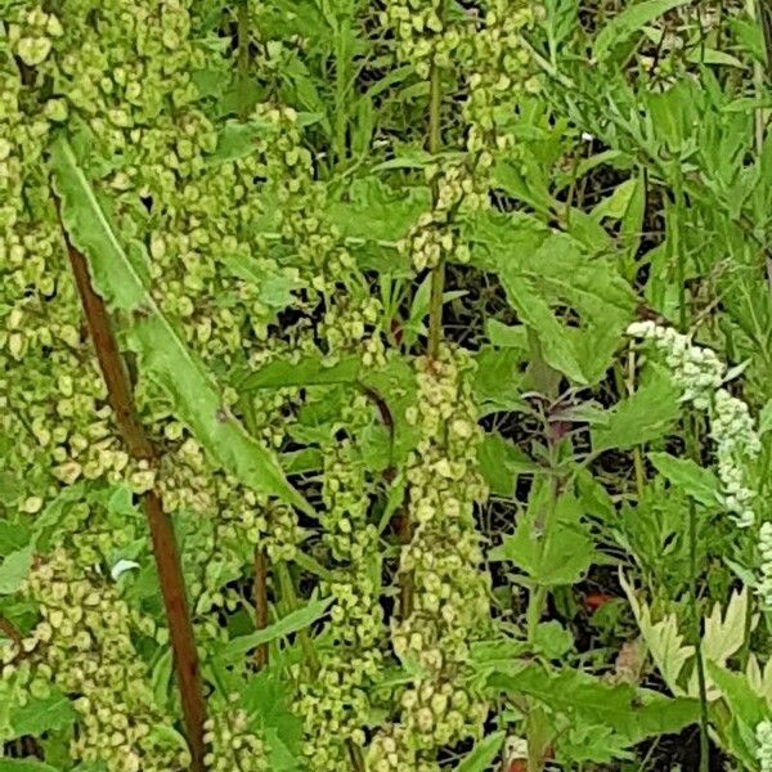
Prompt: So how far away from us is the green stem at (699, 634) in this picture in centimetres? Format: JSON
Response: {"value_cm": 76.9}

Prompt: How much is the distance from the clustered seed pod at (441, 570) to the reddish stem at (149, 507) in centimetres? Format: JSON
Response: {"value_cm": 7.7}

Prompt: Tell me how far into the scene the reddish stem at (149, 507) sits, measured from the camera. Measure in centimetres. Format: JSON
Response: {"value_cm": 63.9}

Prompt: Estimate, in the real 3D scene, the distance from the broad green leaf at (161, 337) to the green stem at (699, 634). Measure in centimetres. Format: JSON
Response: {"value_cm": 24.3}

Prompt: quick check: the broad green leaf at (161, 337) or the clustered seed pod at (441, 570) closer to cam? Format: JSON
Response: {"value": "broad green leaf"}

Prompt: Estimate the true distance between pixel (122, 273) and pixel (552, 282). Measure in centimetres. Format: JSON
Response: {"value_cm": 13.5}

